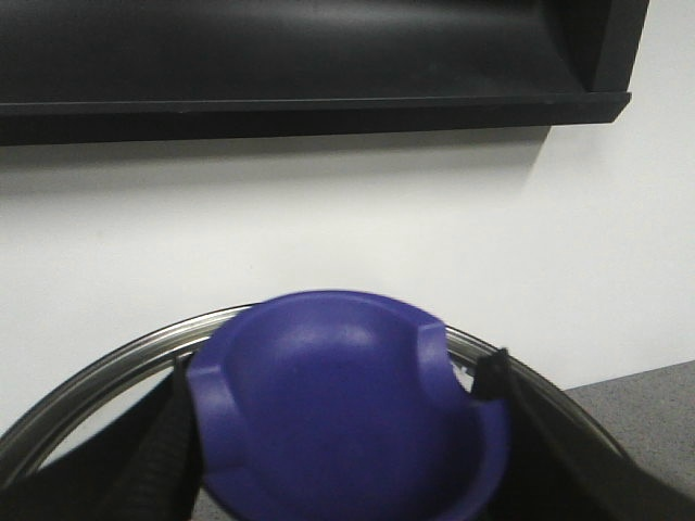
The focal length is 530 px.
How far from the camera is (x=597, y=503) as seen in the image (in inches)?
2.56

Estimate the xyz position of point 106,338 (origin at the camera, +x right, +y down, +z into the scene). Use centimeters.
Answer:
(-17.5, 7.2, 39.2)

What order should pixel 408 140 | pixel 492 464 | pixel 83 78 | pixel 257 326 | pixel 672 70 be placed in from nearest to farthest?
pixel 492 464, pixel 257 326, pixel 83 78, pixel 408 140, pixel 672 70

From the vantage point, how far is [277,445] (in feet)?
0.341

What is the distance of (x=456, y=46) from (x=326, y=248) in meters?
0.177

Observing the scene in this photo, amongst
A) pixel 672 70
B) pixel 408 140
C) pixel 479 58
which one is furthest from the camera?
pixel 672 70

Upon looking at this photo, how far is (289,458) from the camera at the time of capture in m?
0.103

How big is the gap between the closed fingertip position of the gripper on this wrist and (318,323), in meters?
0.016

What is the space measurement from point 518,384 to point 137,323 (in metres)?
0.354

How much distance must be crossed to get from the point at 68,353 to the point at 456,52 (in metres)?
0.344

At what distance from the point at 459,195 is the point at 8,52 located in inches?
12.81

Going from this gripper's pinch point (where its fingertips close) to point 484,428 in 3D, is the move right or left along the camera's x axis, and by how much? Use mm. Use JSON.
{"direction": "right", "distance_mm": 26}

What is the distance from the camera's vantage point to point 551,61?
388 millimetres

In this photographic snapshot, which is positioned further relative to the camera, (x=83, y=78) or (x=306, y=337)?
(x=83, y=78)

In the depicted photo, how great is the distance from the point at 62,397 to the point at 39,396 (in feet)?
0.931

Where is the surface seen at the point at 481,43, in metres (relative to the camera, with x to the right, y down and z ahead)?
(0.092, -0.135, 0.372)

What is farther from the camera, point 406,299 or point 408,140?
point 406,299

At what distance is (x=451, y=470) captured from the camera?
0.327ft

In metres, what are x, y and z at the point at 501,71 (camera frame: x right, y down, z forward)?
(0.106, -0.116, 0.373)

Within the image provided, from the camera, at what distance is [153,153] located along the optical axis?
35.8 cm

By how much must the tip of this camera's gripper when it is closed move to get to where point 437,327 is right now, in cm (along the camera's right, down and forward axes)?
(2.0, -1.3, 0.3)

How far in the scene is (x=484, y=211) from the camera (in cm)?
46.4

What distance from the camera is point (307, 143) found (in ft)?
1.291

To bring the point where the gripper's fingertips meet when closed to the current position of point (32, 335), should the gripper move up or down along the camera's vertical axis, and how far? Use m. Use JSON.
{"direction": "down", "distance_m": 0.034}

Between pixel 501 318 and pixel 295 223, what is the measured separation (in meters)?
0.234

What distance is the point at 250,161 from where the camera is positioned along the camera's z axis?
1.258 ft

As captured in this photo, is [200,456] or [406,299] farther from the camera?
[406,299]
